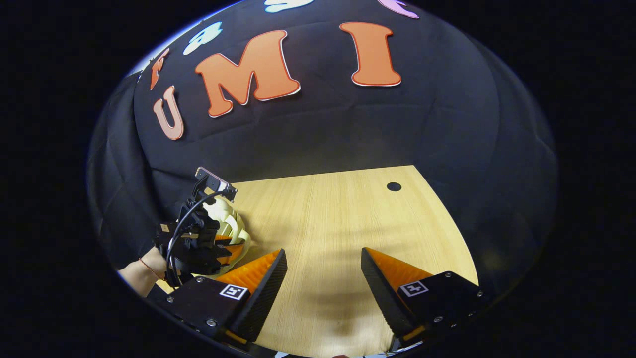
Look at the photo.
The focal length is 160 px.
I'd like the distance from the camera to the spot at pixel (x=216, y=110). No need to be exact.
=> It's roughly 44 cm from the lens.
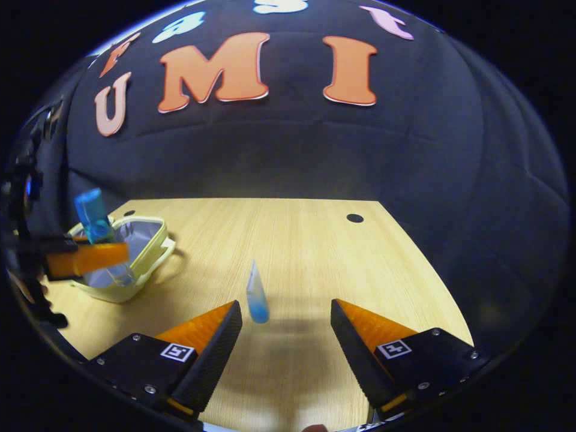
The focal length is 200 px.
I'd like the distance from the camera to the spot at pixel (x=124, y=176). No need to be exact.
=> It's roughly 58 cm from the lens.
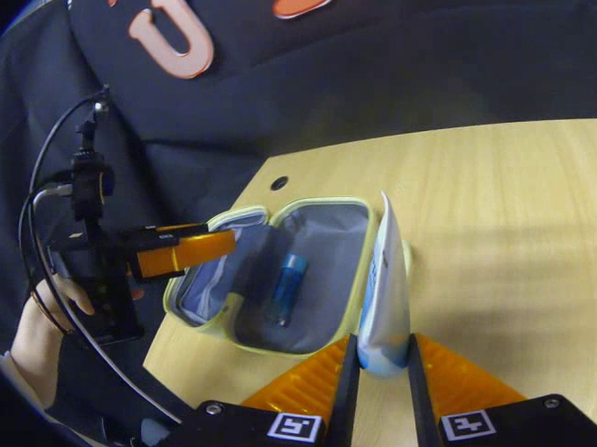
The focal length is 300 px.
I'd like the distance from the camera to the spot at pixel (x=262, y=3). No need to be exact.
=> It's roughly 40 cm from the lens.
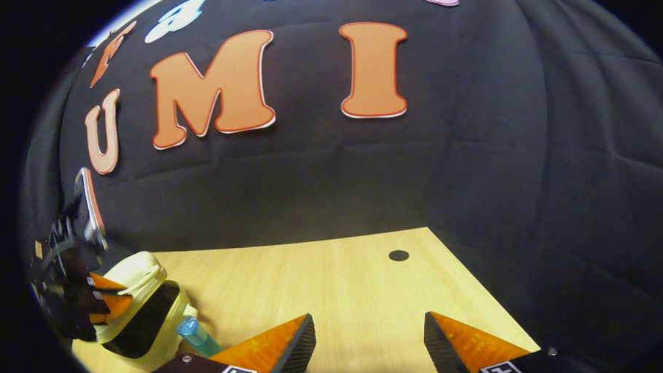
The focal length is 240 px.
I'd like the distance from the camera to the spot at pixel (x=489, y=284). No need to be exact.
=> It's roughly 60 cm from the lens.
